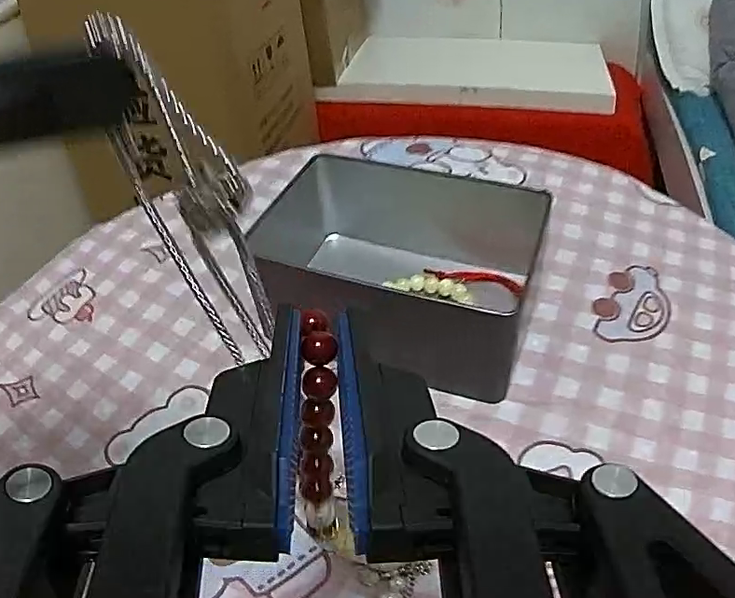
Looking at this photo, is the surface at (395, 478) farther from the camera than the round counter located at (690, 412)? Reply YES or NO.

NO

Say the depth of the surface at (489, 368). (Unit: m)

0.27 m

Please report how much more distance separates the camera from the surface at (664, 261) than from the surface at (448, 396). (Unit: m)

0.05 m

